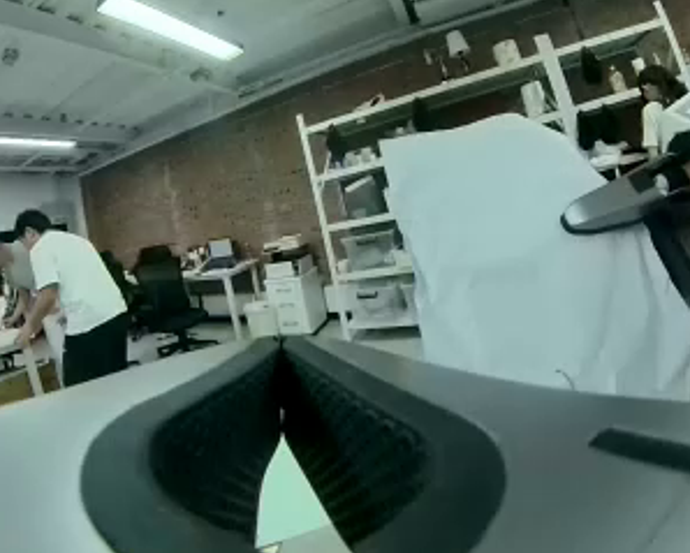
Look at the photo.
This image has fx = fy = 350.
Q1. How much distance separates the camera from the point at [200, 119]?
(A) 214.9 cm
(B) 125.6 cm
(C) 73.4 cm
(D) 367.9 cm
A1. D

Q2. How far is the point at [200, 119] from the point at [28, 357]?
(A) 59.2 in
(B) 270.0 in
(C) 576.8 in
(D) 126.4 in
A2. D

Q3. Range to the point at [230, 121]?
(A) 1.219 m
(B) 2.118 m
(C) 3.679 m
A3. C

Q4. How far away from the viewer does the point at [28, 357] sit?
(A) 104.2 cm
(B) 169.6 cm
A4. B

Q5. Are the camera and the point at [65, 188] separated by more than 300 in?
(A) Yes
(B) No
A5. B

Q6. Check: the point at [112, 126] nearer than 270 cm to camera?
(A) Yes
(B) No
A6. B

